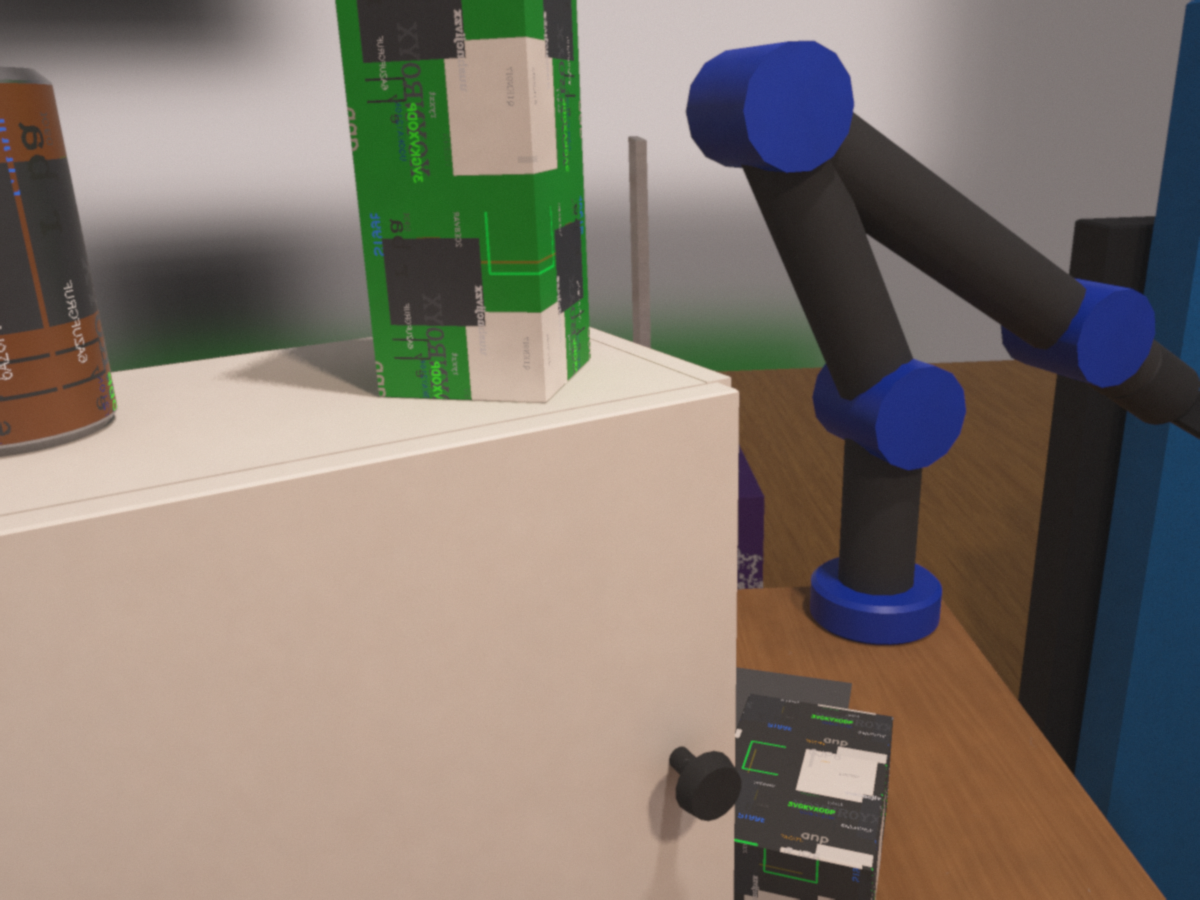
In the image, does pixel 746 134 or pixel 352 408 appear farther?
pixel 746 134

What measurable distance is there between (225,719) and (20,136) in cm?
19.5

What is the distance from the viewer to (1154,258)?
1.395 metres

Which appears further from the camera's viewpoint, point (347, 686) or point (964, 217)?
point (964, 217)

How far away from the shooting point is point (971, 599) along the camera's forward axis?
107.10 inches

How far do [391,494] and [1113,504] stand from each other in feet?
5.061

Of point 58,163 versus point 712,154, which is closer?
point 58,163

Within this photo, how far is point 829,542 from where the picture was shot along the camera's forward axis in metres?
3.104

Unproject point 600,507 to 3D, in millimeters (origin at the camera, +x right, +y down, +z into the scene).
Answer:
(0, 21, 362)

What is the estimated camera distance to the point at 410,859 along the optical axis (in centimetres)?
36.4

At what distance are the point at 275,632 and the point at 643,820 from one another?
18.6 cm

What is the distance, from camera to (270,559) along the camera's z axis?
1.008 ft

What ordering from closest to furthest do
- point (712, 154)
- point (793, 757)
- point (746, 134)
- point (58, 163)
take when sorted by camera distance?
point (58, 163)
point (793, 757)
point (746, 134)
point (712, 154)

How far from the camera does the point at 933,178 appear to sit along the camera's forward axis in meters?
0.712

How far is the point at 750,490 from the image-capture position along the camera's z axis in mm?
2453

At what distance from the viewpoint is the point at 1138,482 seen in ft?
4.788

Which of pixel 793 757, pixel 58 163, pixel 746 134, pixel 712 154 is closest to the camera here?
pixel 58 163

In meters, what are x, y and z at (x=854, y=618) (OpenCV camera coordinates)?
(0.203, 0.134, 0.788)

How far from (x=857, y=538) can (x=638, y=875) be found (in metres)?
0.429

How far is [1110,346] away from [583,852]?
62.6 centimetres

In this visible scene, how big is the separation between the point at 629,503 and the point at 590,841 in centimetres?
14.6

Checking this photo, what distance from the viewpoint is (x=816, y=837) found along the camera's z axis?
494mm

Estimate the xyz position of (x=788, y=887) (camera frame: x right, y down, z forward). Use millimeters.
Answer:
(94, 218, 492)
